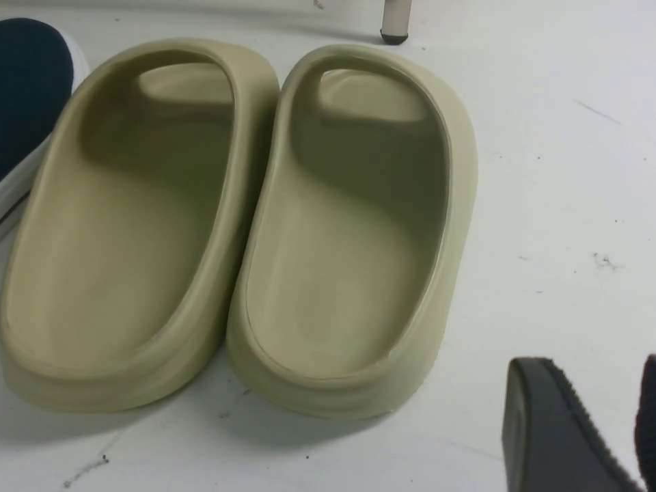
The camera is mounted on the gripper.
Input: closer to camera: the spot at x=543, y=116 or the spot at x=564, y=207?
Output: The spot at x=564, y=207
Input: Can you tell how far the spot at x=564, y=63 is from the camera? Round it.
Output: About 0.46 m
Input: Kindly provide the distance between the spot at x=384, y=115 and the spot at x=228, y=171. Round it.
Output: About 0.09 m
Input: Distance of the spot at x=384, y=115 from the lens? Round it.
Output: About 0.32 m
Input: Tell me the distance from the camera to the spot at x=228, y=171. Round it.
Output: About 0.28 m
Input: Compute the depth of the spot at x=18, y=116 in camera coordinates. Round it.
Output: About 0.32 m
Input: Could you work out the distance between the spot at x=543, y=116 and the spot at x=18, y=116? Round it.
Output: About 0.31 m
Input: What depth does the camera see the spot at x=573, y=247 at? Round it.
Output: About 0.31 m
